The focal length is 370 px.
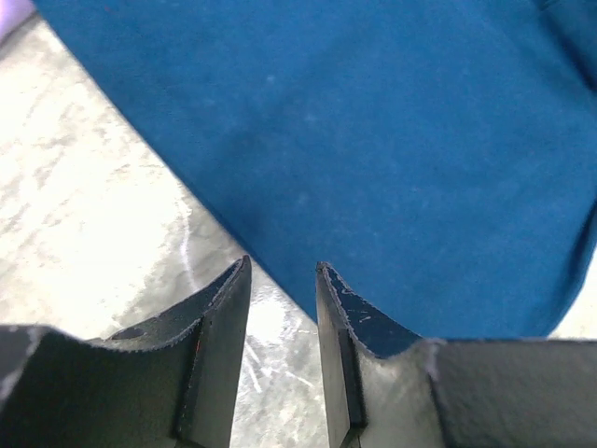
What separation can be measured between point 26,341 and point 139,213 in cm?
18.3

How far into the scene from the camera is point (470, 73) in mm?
269

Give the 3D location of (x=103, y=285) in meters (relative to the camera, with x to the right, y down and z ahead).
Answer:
(-0.107, 0.032, 0.199)

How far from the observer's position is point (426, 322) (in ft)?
0.843

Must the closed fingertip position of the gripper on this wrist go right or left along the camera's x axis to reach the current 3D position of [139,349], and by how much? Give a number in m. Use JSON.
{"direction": "left", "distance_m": 0.018}

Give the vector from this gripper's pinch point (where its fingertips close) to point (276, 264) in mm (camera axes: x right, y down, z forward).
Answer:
(-7, 6, 77)

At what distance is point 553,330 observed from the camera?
0.282 metres

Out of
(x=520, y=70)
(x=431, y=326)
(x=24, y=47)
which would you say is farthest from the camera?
(x=520, y=70)

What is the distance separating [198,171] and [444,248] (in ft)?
0.582

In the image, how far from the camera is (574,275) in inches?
11.28

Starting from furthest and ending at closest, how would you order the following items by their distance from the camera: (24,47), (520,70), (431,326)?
(520,70)
(431,326)
(24,47)

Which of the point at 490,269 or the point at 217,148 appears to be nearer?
the point at 217,148

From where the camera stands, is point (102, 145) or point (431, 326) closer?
point (102, 145)

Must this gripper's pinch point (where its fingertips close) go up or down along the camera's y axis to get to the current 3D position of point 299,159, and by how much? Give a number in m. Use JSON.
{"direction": "up", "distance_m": 0.060}

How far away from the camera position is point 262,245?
0.735 feet

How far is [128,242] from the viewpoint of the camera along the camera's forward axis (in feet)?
0.666

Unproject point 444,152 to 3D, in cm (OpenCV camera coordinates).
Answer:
(10.6, -5.3, 26.2)

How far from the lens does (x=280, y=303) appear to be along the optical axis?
8.99 inches

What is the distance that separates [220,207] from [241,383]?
4.21 inches

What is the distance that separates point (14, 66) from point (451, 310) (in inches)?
12.02

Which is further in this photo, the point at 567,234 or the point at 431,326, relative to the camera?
the point at 567,234

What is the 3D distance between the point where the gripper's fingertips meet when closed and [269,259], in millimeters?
77

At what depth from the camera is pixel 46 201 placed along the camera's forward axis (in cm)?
19.2

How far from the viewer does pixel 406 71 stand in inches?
9.99

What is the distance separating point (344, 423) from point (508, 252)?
0.263m

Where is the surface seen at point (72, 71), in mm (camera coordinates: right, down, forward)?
(-122, -84, 196)

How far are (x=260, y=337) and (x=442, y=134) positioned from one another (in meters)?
0.189
